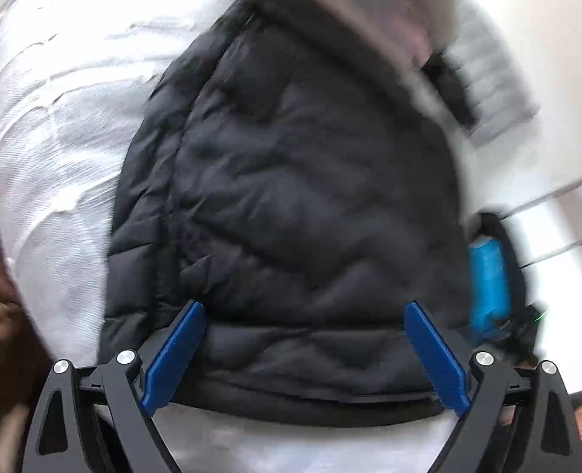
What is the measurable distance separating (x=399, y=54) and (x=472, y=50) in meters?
1.11

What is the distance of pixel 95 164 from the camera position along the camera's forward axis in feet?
0.32

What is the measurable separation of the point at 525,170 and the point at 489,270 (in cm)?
140.9

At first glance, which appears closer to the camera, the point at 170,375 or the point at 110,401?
the point at 110,401

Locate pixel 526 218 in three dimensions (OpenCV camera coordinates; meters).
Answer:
(1.633, -0.122, 1.283)

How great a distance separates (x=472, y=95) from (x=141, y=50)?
1830 millimetres

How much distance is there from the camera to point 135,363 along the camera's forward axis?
66 mm

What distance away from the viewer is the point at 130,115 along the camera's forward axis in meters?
0.12

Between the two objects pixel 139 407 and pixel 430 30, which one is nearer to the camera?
pixel 139 407

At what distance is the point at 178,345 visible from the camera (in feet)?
0.27

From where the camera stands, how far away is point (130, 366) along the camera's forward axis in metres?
0.06

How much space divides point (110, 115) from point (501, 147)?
2060mm

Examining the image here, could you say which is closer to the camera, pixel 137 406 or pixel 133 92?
pixel 137 406

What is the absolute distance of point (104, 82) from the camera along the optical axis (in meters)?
0.10

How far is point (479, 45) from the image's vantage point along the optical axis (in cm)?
99.9

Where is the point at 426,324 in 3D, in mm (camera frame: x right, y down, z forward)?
(51, 34, 86)

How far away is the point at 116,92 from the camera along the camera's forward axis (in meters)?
0.11

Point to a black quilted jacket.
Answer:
(297, 191)
